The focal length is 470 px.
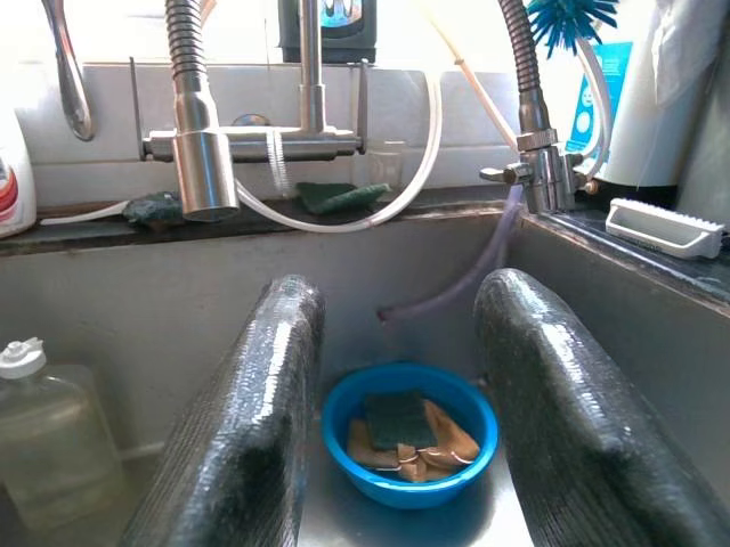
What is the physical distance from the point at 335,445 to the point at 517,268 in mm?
243

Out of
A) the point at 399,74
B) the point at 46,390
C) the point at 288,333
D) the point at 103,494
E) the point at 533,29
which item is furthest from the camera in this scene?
the point at 399,74

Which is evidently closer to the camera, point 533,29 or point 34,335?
point 533,29

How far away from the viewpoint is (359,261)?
435 mm

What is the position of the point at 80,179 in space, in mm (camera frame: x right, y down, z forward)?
(-254, -80, 393)

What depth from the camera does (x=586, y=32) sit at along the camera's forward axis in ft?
0.932

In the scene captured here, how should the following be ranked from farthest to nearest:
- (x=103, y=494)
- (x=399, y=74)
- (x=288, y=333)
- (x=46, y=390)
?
1. (x=399, y=74)
2. (x=103, y=494)
3. (x=46, y=390)
4. (x=288, y=333)

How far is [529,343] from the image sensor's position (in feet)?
0.238

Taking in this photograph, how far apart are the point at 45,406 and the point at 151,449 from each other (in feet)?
0.408

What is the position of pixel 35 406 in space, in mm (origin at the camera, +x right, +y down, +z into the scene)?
(-246, 100, 329)

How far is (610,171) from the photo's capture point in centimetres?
40.9

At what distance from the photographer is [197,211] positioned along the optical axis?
187mm

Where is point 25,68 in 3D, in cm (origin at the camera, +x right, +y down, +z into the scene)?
(-27.6, -16.1, 35.9)

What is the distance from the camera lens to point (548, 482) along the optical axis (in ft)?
0.215

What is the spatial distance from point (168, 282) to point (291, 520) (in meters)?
0.356

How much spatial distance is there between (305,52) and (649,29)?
0.275 meters

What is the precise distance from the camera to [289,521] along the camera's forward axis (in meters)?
0.064

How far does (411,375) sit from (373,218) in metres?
0.176

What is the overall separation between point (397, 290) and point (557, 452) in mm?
398

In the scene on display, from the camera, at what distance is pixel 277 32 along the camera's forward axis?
1.332 feet

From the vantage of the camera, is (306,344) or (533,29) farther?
(533,29)

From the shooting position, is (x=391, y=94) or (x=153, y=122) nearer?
(x=153, y=122)

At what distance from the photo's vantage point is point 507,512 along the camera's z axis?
15.09 inches
